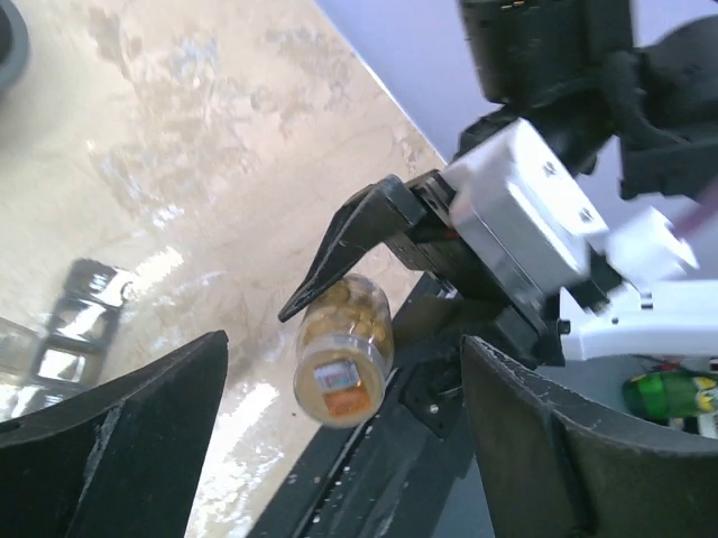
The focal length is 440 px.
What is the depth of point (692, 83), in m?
0.185
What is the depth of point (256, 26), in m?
0.509
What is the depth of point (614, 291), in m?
0.139
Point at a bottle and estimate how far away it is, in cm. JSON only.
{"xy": [344, 339], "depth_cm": 19.7}
